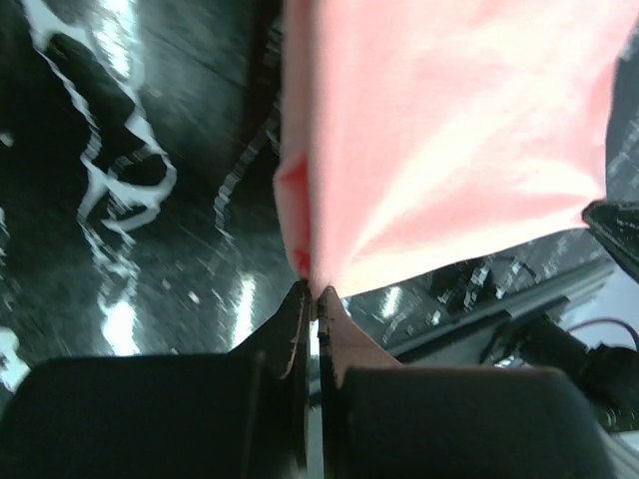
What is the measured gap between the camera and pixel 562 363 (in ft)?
1.475

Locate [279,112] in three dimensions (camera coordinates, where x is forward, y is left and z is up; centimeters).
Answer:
(14.3, 1.5, 4.8)

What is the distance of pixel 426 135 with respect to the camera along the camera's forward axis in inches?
6.86

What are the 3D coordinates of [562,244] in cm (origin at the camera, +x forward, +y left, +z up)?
(43.0, -26.9, -0.2)

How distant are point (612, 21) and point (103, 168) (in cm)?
27.1

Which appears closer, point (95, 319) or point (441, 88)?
point (95, 319)

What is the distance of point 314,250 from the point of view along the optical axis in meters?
0.140

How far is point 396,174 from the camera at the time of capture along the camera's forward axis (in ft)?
0.562

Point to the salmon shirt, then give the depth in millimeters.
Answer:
(449, 130), 181 millimeters

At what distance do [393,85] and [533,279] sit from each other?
36.2 cm

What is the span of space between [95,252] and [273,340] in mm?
79

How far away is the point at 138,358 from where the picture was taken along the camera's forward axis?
0.034 m

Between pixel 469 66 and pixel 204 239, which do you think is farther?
pixel 469 66

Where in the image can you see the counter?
(150,250)

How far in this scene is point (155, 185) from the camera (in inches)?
5.11

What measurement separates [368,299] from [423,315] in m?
0.083

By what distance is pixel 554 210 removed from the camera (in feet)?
0.790

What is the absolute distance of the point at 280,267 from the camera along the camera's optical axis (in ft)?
0.607
